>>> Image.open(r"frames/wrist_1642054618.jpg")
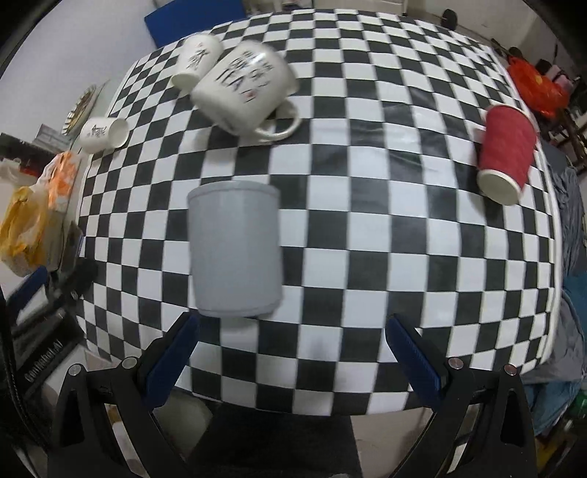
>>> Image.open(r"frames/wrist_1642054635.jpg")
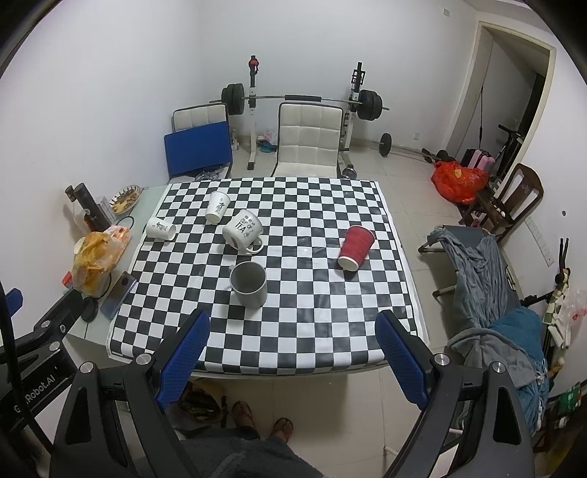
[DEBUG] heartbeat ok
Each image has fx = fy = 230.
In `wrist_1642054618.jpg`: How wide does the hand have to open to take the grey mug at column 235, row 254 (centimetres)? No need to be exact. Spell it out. eight centimetres
